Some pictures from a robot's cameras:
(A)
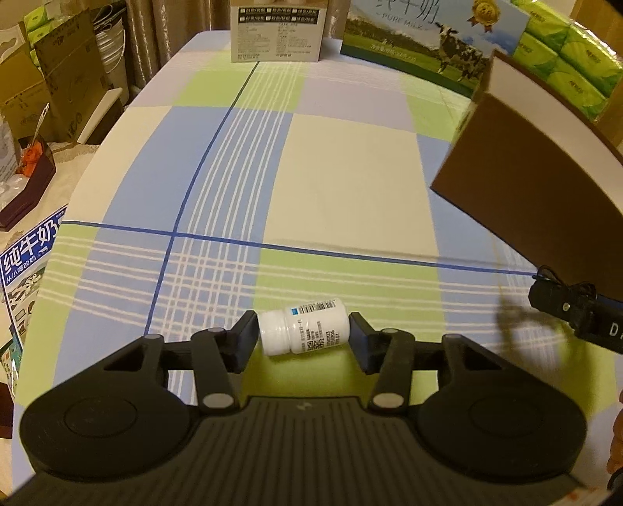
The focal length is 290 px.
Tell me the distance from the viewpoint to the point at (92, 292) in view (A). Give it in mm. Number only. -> 180
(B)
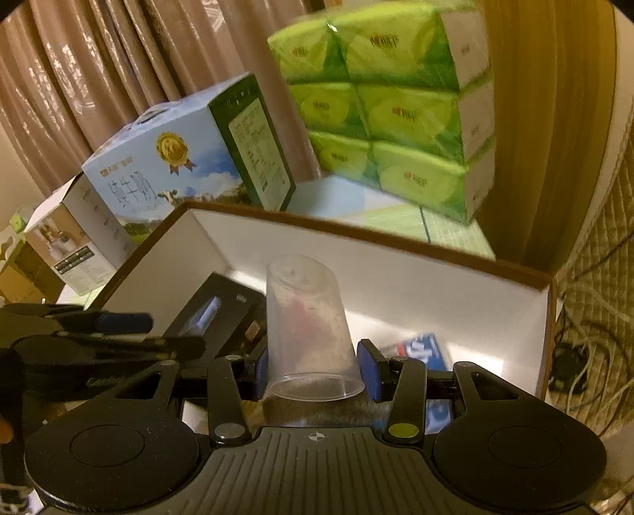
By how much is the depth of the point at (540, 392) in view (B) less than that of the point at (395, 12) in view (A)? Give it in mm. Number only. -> 211
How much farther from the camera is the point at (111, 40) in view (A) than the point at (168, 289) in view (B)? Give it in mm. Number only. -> 455
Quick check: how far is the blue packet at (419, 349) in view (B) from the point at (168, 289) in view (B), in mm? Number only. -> 263
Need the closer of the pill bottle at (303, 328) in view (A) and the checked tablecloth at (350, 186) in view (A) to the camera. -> pill bottle
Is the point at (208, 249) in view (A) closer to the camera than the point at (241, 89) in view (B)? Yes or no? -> yes
